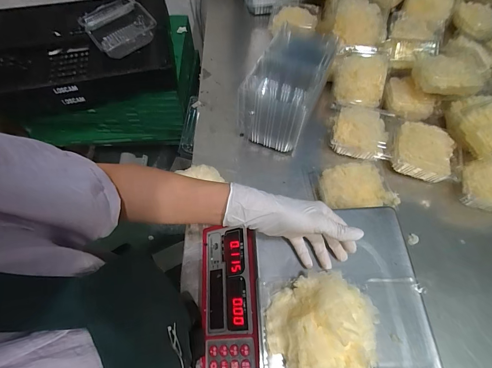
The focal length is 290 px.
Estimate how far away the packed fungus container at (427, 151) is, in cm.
57.8
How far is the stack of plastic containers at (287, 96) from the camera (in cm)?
60.7
